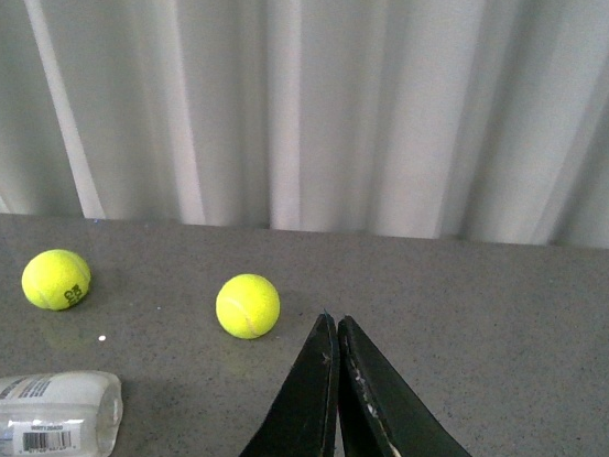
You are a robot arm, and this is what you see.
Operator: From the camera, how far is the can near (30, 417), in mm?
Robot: 309 mm
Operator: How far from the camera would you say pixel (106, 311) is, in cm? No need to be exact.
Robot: 51 cm
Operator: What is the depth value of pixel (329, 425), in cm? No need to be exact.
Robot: 7 cm
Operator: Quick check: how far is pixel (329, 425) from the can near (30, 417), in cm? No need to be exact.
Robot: 33 cm
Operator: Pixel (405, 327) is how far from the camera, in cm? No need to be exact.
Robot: 50 cm
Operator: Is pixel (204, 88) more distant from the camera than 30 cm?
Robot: Yes
